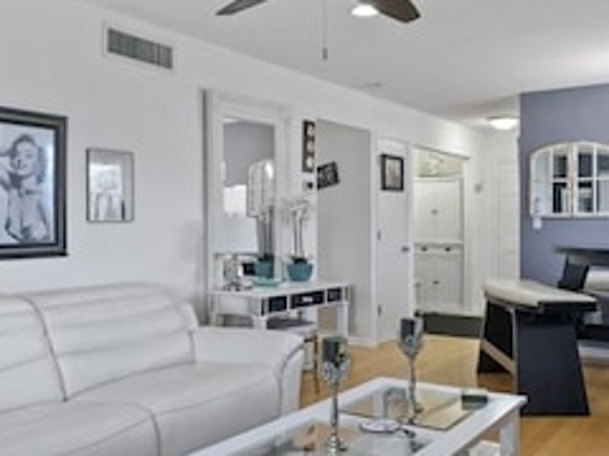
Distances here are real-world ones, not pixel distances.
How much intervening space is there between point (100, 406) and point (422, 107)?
4973mm

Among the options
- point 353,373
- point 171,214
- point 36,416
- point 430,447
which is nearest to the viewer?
point 430,447

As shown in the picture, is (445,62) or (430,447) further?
(445,62)

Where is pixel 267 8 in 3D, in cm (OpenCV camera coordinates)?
(-19, -120, 368)

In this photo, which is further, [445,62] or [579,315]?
[445,62]

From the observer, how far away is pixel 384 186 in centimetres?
653

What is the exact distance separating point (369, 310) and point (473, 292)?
2.23m

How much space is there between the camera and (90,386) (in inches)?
115

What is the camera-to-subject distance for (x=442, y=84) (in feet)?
18.3

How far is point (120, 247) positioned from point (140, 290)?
478 millimetres

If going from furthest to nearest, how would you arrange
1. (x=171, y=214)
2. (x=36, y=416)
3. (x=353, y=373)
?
(x=353, y=373) → (x=171, y=214) → (x=36, y=416)

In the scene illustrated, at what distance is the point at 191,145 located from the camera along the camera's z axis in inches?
169

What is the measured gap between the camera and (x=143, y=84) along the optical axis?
13.1 ft

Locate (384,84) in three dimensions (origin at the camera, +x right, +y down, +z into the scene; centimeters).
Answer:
(69, -121, 561)

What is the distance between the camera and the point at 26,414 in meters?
2.52

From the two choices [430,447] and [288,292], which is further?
[288,292]

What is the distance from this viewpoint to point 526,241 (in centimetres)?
636

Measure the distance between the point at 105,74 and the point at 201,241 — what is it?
120cm

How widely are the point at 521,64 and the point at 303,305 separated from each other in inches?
96.7

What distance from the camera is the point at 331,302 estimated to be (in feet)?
15.3

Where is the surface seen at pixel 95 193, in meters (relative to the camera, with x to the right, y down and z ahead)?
(-1.16, -0.18, 3.72)

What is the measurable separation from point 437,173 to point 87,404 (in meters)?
6.22

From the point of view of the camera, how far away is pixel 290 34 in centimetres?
416
